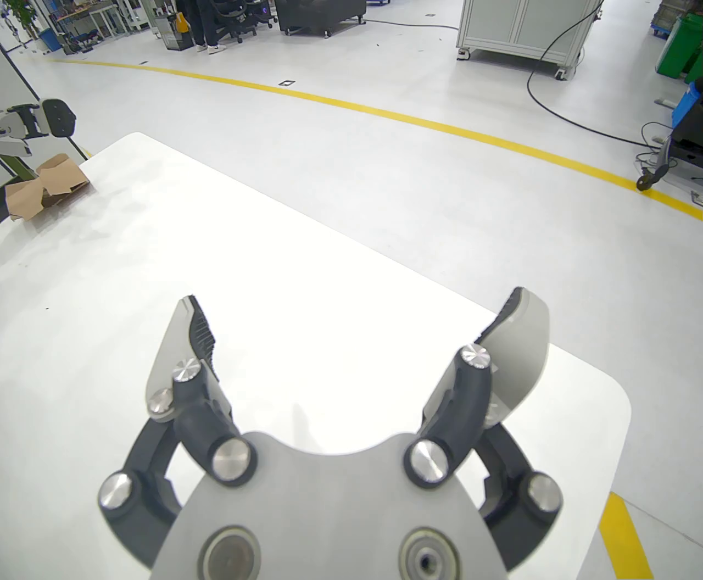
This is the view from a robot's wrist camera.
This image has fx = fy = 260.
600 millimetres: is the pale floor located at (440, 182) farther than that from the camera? yes
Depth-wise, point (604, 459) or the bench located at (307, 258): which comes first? point (604, 459)
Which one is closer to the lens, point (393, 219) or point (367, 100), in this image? point (393, 219)
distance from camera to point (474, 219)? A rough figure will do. about 1192 millimetres
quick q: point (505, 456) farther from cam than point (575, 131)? no
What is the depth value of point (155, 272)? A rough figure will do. about 367 millimetres
